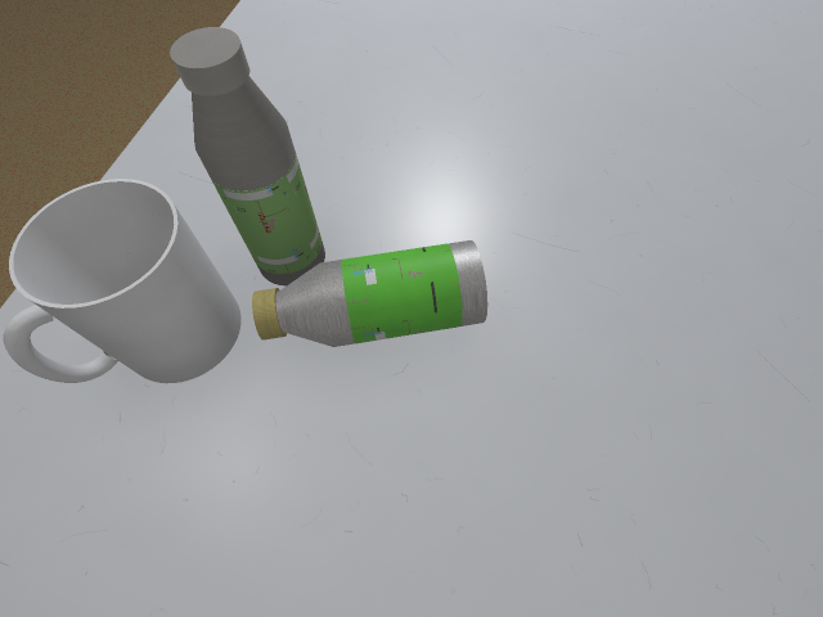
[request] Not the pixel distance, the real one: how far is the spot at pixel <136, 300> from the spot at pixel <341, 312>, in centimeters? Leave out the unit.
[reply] 10
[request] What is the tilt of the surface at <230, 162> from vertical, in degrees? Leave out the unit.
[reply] 19
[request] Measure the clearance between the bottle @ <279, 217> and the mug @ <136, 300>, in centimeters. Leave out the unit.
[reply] 2
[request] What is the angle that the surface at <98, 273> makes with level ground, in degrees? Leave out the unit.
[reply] 89
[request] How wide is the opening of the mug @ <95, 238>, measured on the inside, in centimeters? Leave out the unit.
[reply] 7
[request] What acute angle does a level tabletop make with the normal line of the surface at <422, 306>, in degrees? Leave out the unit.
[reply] 37
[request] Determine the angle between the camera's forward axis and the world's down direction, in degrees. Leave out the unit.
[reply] 30
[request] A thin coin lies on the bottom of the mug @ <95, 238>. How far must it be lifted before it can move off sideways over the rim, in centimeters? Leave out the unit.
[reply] 9
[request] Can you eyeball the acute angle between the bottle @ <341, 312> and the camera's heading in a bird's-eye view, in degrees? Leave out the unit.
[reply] 82
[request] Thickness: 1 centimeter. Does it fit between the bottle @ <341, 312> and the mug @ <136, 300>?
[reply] yep
